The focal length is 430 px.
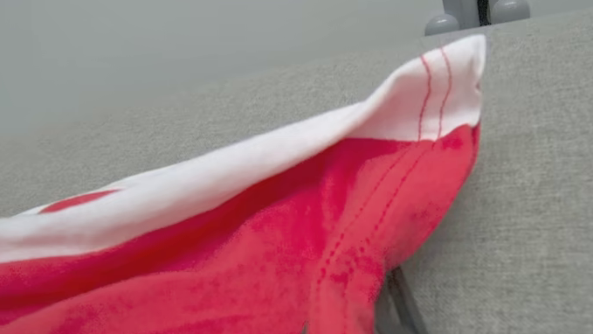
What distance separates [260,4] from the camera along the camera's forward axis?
1.769 feet

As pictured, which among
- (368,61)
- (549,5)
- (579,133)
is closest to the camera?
(579,133)

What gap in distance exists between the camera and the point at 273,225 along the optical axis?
134mm

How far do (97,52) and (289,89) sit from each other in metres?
0.491

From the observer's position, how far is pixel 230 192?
0.480 ft

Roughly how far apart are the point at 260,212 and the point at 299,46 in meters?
0.444

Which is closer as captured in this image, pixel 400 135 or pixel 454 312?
pixel 454 312

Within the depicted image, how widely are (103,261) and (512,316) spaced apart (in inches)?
5.10

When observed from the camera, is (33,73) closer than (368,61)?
No

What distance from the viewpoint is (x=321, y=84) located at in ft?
0.800

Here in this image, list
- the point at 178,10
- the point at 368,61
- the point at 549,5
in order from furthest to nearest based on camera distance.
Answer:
the point at 178,10 > the point at 549,5 > the point at 368,61

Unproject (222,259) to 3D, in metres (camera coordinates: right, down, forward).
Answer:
(-0.023, 0.028, 0.133)

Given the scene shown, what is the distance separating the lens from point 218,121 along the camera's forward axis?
0.255 m

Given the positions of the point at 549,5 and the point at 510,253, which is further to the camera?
the point at 549,5

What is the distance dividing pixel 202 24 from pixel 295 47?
119 mm

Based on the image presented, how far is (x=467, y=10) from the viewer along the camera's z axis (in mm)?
475

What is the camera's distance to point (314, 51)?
55.0cm

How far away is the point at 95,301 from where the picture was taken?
130 mm

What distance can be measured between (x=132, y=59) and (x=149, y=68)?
2.4 centimetres

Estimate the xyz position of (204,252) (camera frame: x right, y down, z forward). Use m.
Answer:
(-0.030, 0.028, 0.143)

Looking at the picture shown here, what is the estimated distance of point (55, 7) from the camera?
2.052ft

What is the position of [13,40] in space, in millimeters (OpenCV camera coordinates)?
(-392, -172, 684)

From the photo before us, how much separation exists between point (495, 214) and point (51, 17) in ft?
2.197
